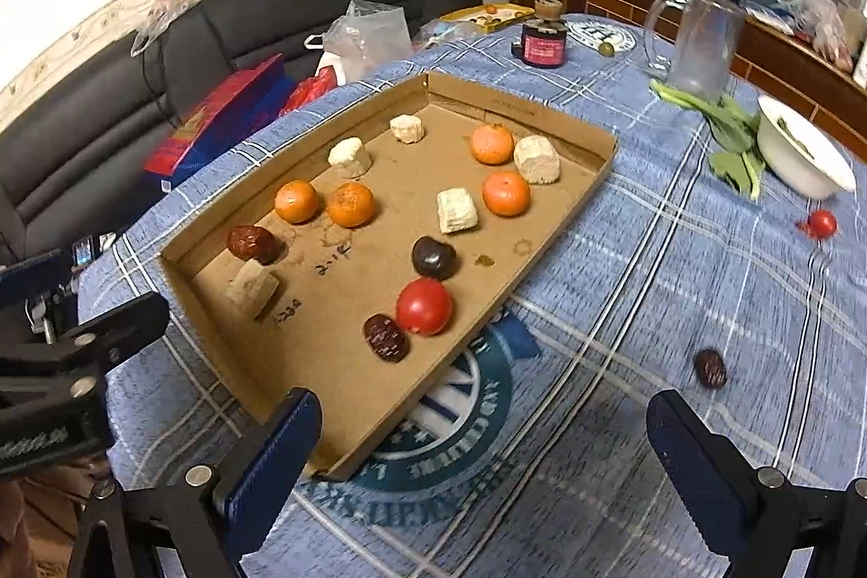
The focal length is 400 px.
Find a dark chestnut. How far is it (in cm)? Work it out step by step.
Position in the image: (434, 257)
Edge pixels: (411, 253), (458, 263)
Span in the image = sqrt((458 - 411)^2 + (263 - 253)^2) = 48 px
Physical span: about 2.9 cm
Distance = focal length * physical span / span in the image = 400 * 2.9 / 48 = 24.2 cm
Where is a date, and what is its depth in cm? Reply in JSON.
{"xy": [710, 368], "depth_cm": 20.1}
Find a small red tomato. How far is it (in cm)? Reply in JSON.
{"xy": [820, 223], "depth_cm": 28.3}
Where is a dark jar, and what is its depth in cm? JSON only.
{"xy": [544, 39], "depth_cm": 41.7}
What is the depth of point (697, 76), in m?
0.392
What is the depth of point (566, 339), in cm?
22.5
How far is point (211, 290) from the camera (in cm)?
23.3
